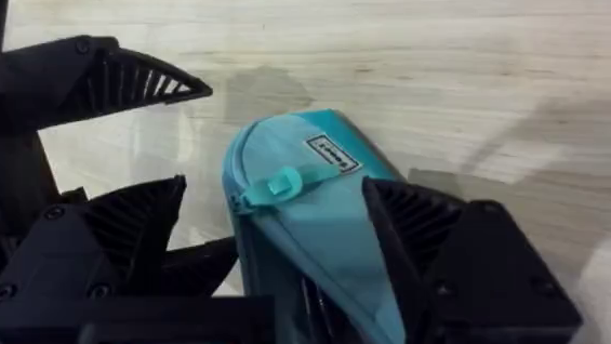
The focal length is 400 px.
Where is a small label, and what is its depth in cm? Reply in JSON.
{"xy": [321, 144], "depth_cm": 25.0}
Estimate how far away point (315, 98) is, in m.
0.304
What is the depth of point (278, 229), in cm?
20.7
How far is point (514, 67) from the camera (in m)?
0.229
